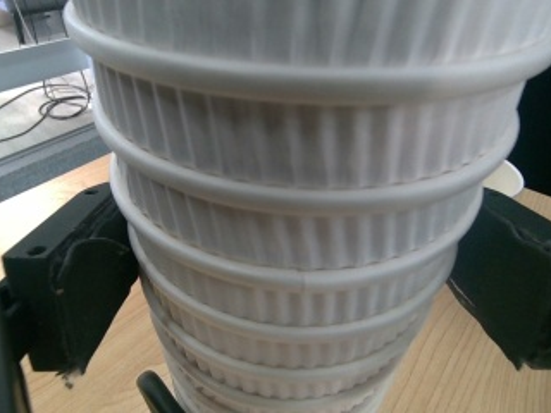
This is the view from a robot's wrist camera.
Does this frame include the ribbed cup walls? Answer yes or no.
yes

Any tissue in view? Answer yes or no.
no

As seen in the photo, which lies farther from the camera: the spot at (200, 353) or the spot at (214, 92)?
the spot at (200, 353)

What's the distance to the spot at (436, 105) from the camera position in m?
0.043 meters

